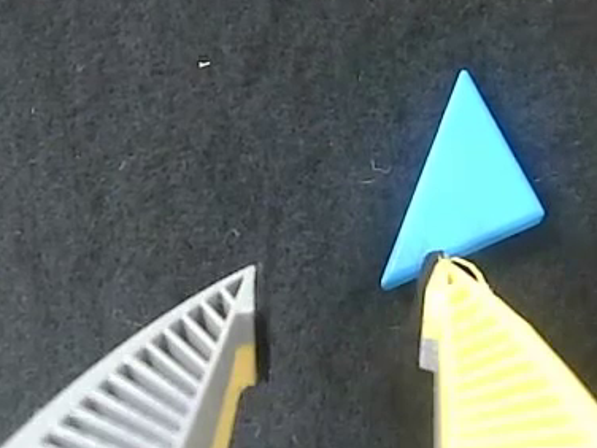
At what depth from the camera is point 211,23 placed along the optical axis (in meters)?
0.167

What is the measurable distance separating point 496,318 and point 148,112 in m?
0.094

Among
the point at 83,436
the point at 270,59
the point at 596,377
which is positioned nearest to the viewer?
the point at 83,436

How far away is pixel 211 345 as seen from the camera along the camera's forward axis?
0.109 metres

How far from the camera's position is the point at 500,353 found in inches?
4.18

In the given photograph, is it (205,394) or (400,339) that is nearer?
(205,394)

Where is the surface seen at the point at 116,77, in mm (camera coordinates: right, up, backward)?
(-44, 35, -171)

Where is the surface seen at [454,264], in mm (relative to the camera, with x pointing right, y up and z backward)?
(31, -8, -142)

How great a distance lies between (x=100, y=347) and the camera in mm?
160

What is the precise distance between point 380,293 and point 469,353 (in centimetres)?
4.1

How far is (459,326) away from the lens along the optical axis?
11.4 centimetres

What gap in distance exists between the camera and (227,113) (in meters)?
0.162

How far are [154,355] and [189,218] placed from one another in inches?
2.30

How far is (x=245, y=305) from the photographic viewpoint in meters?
0.118

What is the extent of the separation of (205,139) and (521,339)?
0.085 meters

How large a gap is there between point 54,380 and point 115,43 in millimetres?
79

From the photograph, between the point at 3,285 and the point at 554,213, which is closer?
the point at 554,213

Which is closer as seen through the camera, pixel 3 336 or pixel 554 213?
pixel 554 213

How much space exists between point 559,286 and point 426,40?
0.190ft

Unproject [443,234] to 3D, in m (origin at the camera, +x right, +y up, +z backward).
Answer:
(0.028, -0.002, -0.141)

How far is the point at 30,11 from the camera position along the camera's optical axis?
0.181 metres

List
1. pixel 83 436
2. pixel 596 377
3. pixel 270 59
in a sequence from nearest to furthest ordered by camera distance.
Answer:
pixel 83 436, pixel 596 377, pixel 270 59

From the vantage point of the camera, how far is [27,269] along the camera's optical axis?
0.168 m
